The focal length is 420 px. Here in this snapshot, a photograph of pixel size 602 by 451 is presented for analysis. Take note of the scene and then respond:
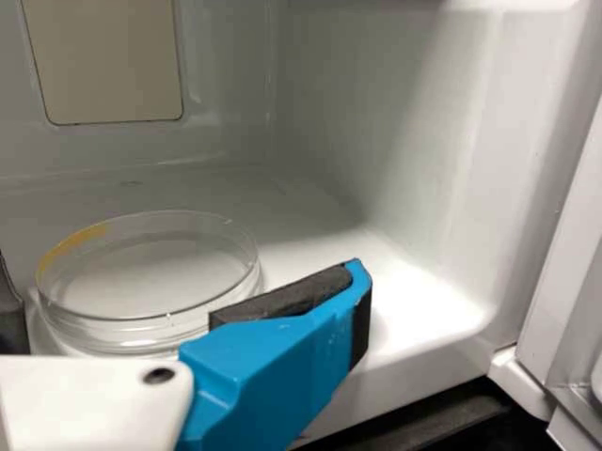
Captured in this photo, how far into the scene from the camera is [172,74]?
0.362 meters

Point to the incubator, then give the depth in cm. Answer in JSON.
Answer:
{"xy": [405, 178], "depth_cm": 22.9}

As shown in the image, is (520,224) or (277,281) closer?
(520,224)

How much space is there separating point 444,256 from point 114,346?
0.497 feet

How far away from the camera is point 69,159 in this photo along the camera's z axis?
0.356m

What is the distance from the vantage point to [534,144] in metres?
0.152

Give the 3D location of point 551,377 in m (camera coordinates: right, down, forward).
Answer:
(0.102, 0.063, 0.171)

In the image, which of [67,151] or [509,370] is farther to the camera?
[67,151]

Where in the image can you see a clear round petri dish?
(147,277)

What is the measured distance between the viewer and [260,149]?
419 mm

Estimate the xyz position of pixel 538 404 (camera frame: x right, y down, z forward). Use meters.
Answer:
(0.104, 0.079, 0.184)

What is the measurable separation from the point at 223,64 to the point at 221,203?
0.458 feet

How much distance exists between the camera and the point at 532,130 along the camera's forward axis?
0.151 meters

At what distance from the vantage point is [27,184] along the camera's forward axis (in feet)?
1.127

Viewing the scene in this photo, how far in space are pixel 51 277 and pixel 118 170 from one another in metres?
0.197

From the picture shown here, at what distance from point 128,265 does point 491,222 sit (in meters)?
0.176

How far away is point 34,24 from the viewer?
31.1cm

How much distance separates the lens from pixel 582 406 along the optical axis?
0.155 meters

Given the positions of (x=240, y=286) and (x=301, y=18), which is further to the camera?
(x=301, y=18)
